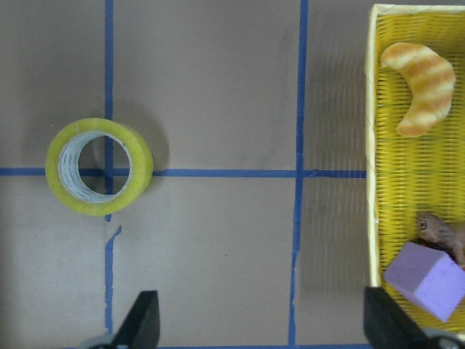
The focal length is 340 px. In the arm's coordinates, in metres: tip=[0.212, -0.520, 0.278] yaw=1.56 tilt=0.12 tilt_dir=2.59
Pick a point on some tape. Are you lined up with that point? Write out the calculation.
Tape: pixel (67, 185)
Going straight down, the gripper lands at: (232, 219)
Offset right in the picture: about -0.188 m
Offset up in the picture: about 0.050 m
Picture right, in the arm's axes = (cos(yaw), sin(yaw)) = (cos(1.56), sin(1.56)) = (0.011, 1.000)
Picture up, in the arm's axes = (-sin(yaw), cos(yaw)) = (-1.000, 0.011)
Move = offset right * picture right + offset up * picture up = -0.188 * (0.011, 1.000) + 0.050 * (-1.000, 0.011) = (-0.052, -0.187) m
Goal = tip + move = (0.212, -0.520) + (-0.052, -0.187) = (0.160, -0.707) m
Distance to move = sqrt((-0.052)^2 + (-0.187)^2) = 0.194 m
Lined up (within 0.02 m)? 0.194 >= 0.02, so no
